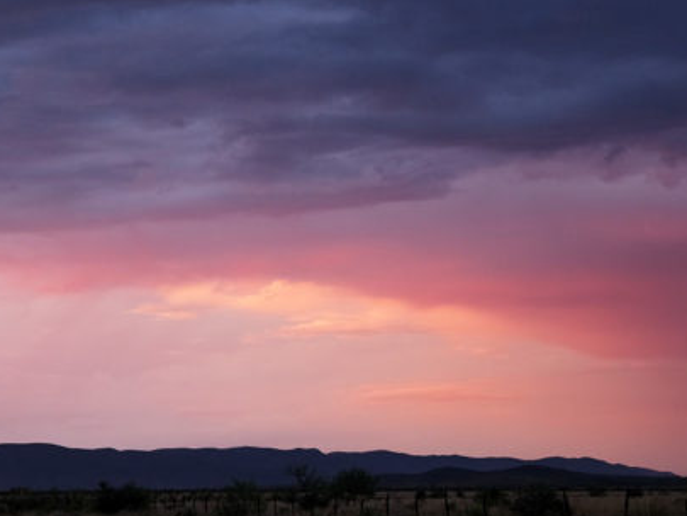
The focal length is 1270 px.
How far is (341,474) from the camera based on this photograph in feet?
212

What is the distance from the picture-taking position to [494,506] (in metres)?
65.5

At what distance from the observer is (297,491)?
66266mm

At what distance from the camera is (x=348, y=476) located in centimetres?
6486

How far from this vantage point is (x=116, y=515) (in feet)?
259

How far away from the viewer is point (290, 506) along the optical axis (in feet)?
254
